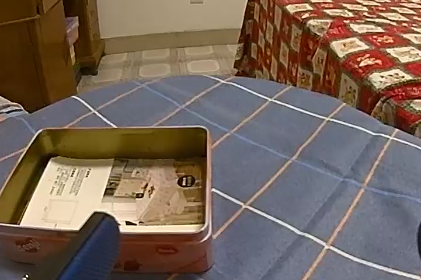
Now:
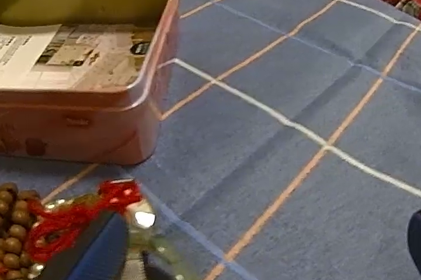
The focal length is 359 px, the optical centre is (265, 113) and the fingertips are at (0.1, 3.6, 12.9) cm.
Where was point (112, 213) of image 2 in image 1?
out of view
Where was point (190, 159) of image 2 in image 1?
[239, 266]
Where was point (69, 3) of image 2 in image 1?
[119, 142]
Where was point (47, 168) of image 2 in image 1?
[141, 278]
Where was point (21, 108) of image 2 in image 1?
[126, 244]
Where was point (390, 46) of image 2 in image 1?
[369, 160]
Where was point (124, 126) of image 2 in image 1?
[198, 251]
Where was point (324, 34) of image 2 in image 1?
[319, 155]
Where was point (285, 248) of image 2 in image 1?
out of view
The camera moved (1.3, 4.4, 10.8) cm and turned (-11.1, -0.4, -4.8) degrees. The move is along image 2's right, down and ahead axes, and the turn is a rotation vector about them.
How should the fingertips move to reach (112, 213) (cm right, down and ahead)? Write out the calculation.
Same point in image 1: out of view, so can't triangulate
Depth by eye ≈ 9.8 cm
Right of the camera ≈ -4.6 cm
Down from the camera ≈ 3.1 cm
From the fingertips = (right, down, depth) - fingertips = (-4.6, 3.1, 9.8) - (0.1, 3.6, 12.9) = (-4.7, -0.5, -3.1) cm
If I closed now, would that point be between the fingertips? maybe
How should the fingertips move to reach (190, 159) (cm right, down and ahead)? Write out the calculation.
Same point in image 1: (239, 266)
Lens distortion: significant, but it mostly cancels in the depth
Corrected for the turn = (239, 266) rotated by (11.1, 0.4, 4.8) degrees = (234, 187)
Disparity in x = 234 - 190 = 44 px
Pixels from centre = 234 - 265 = -31 px
Depth = (focal length · move right - pixels from centre · move ahead) / disparity = (359 · 1.3 - (-31) · 10.8) / 44 = (466.7 - (-334.8)) / 44 = 801.5 / 44 = 18.2 cm
Right of the camera = (x - centre x) · depth / focal length = (190 - 265) · 18.2 / 359 = -3.8 cm
Down from the camera = (y - centre y) · depth / focal length = (159 - 113) · 18.2 / 359 = 2.3 cm
From the fingertips = (right, down, depth) - fingertips = (-3.8, 2.3, 18.2) - (0.1, 3.6, 12.9) = (-3.9, -1.3, 5.3) cm
If I closed now, would that point be between the fingertips? no
